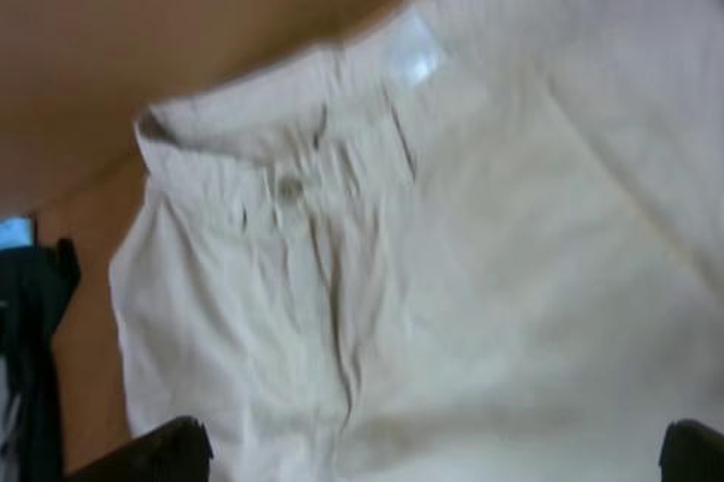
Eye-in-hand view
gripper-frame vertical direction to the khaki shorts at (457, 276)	down
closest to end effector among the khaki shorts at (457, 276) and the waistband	the khaki shorts
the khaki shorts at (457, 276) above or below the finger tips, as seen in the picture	above
